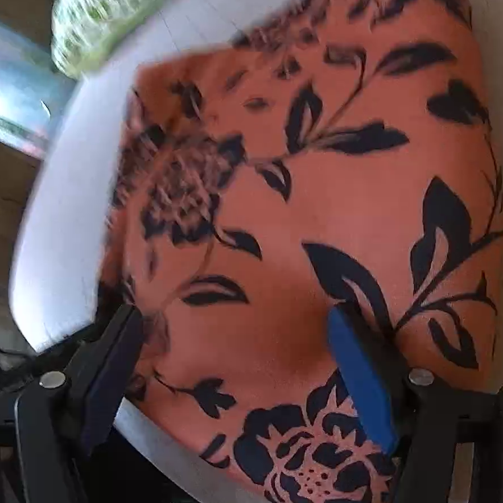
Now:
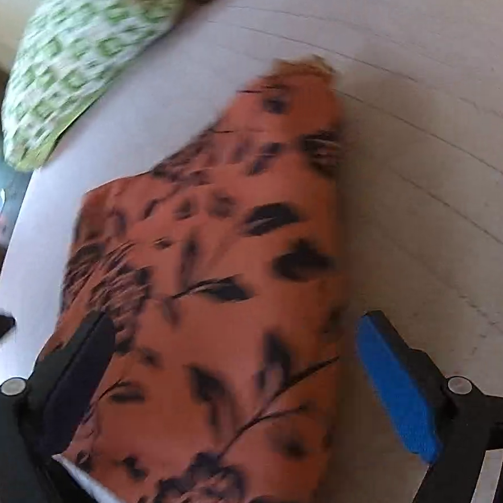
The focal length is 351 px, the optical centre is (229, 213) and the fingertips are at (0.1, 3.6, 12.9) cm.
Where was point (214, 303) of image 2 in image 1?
[342, 158]
